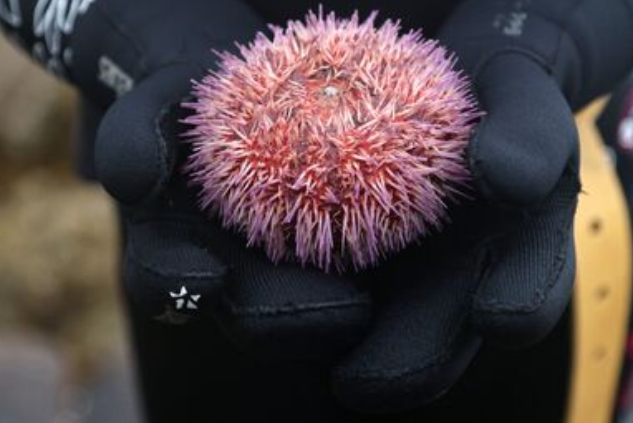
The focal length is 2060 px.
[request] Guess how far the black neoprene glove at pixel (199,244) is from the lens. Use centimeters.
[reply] 82 centimeters
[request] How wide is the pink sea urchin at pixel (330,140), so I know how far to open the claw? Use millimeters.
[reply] 113 millimeters
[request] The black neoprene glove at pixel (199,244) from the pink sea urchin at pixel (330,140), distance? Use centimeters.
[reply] 7 centimeters
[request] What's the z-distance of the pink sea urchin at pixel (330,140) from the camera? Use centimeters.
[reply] 79 centimeters
